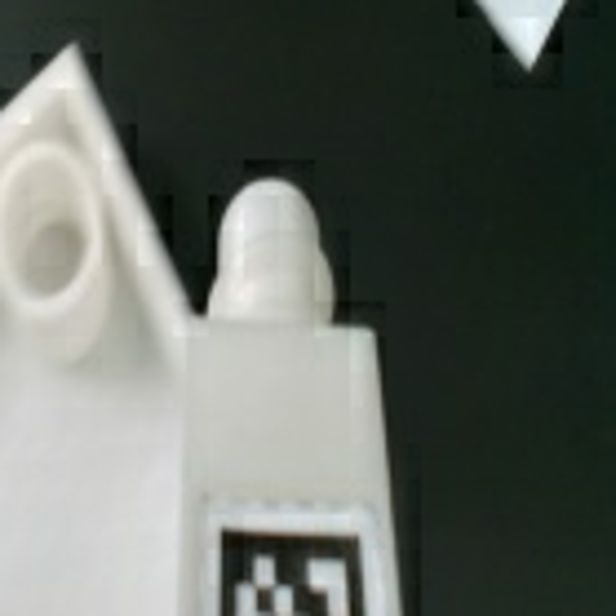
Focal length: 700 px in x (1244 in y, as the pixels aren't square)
| the point at (33, 312) depth estimate (m) | 0.21 |
| sensor-to-point at (325, 170) distance (m) | 0.25 |
| viewer distance to the point at (11, 157) (m) | 0.21 |
| camera-to-point at (511, 516) distance (m) | 0.23 |
